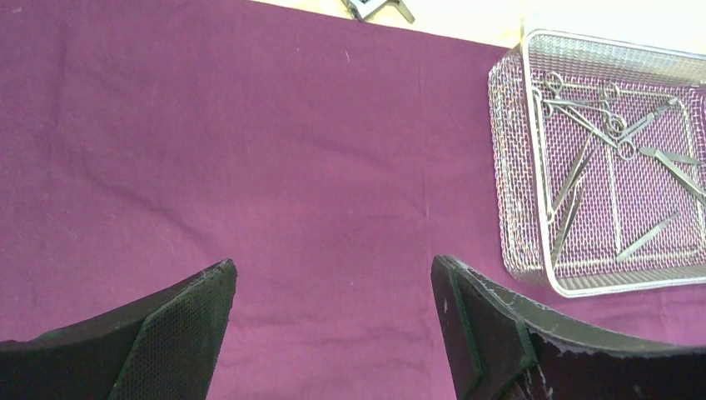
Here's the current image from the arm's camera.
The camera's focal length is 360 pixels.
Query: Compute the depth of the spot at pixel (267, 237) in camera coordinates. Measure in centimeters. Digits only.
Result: 30.5
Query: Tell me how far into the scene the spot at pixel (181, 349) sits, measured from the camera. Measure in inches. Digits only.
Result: 3.8
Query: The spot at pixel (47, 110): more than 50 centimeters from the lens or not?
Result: No.
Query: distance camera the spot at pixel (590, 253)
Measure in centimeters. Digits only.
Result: 40.4
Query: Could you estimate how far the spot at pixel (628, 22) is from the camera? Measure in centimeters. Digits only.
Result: 43.3
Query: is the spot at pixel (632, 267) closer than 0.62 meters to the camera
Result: Yes.
